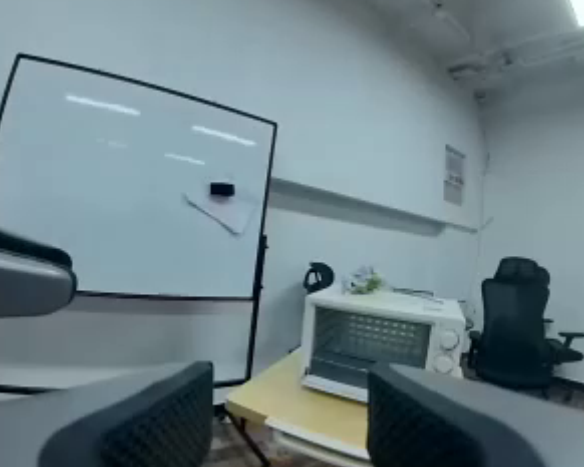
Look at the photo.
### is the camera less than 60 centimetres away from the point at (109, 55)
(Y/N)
N

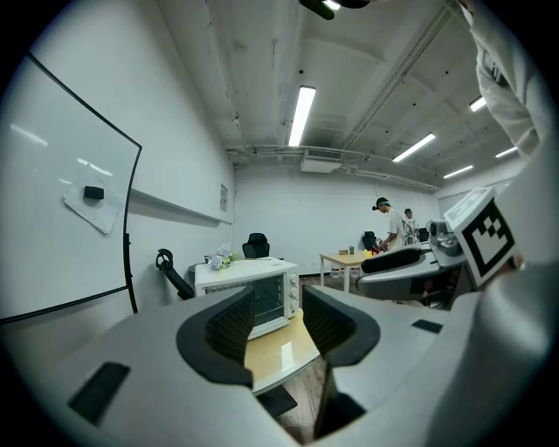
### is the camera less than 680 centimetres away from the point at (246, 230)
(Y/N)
Y

